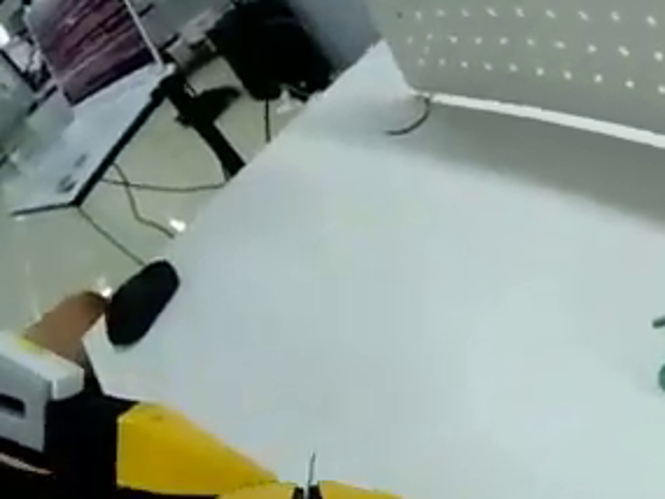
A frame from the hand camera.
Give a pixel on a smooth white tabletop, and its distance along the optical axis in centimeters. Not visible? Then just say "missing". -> (533, 378), 25.0 cm
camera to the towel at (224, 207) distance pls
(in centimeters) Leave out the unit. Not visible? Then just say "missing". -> missing
